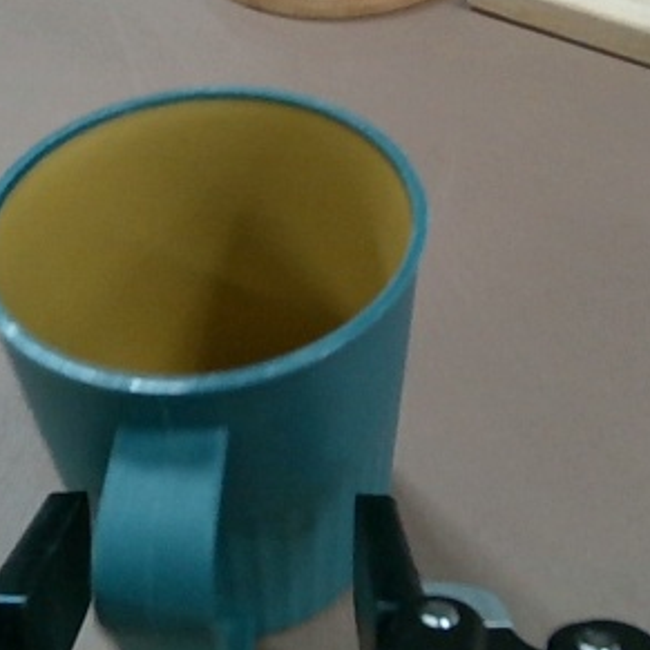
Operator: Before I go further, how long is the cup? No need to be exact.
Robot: 12 centimetres.
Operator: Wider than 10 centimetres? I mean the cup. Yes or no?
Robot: No.
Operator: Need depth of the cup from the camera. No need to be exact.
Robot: 21 centimetres.
